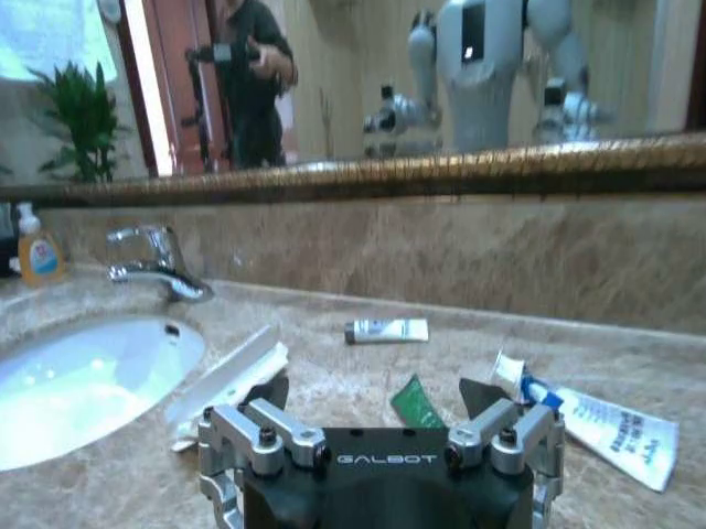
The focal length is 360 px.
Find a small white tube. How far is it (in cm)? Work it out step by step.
Location: (385, 330)
Edge pixels: (353, 331), (428, 331)
Size in pixels = 428 - 353 = 75 px
Actual size ~ 10.4 cm
Distance from the camera = focal length * actual size / size in pixels = 360 * 10.4 / 75 = 49.9 cm
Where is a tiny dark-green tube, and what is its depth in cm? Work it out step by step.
Location: (417, 401)
Edge pixels: (399, 417), (429, 400)
Size in pixels = sqrt((429 - 399)**2 + (417 - 400)**2) = 34 px
Actual size ~ 3.5 cm
Distance from the camera = focal length * actual size / size in pixels = 360 * 3.5 / 34 = 37.1 cm
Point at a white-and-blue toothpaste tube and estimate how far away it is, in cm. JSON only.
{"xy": [597, 417], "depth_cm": 32.2}
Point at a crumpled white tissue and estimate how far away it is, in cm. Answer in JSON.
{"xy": [228, 381], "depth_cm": 42.0}
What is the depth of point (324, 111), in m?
2.141
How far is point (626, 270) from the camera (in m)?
0.419
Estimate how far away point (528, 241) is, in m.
0.469
